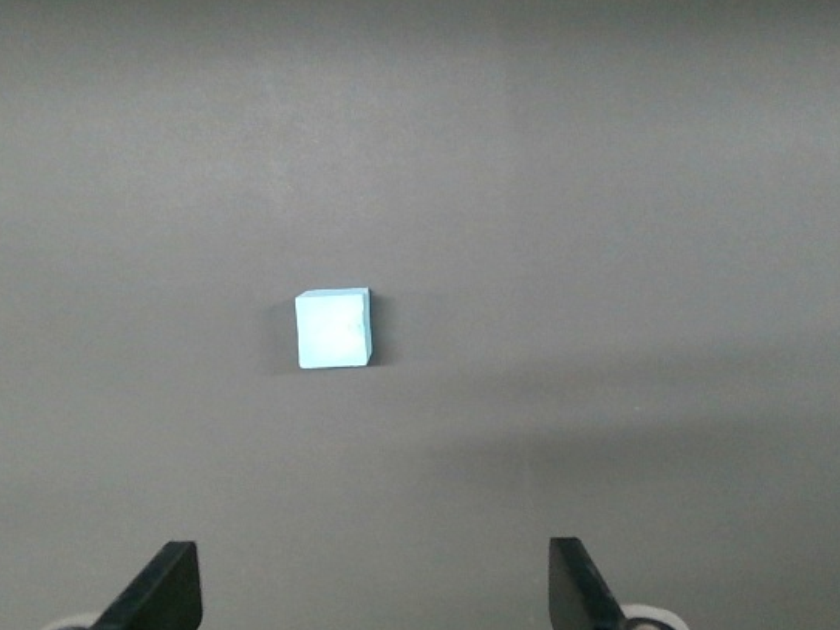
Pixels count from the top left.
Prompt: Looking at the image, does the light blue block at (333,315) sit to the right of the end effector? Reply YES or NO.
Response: NO

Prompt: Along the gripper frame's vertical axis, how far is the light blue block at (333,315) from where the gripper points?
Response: up: 2.5 inches

